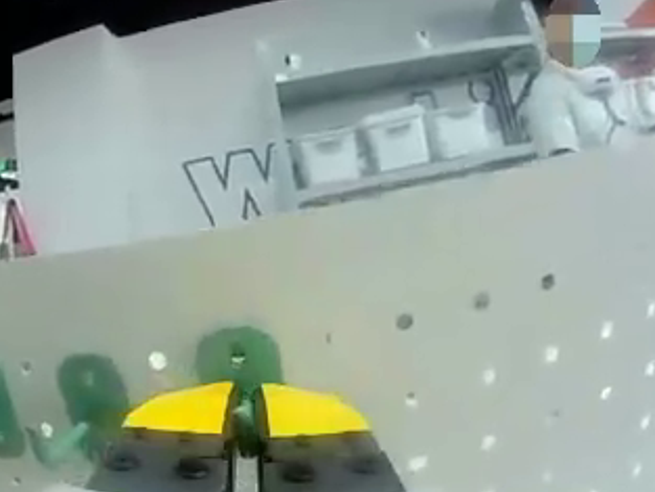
- Guess how far the point at <471, 128> is from the lens. A rough figure will do. Tell me briefly.
- The depth is 2.0 m.
- Give the 3D distance separating the point at <44, 189> and the point at <582, 405>. A rough figure will do. Tell me briefly.
- About 2.9 m, straight-line.
- distance camera the point at <84, 132>
A rough figure will do. Tell me briefly.
- About 2.3 m from the camera.
- How far away does the point at <44, 189> sit from the point where this was shot? A rough figure will do. Tell me briefly.
- Somewhere near 2.3 m.
- Pick the nearer of the point at <174, 139> and the point at <582, 405>. Tell me briefly.
- Should be the point at <582, 405>.
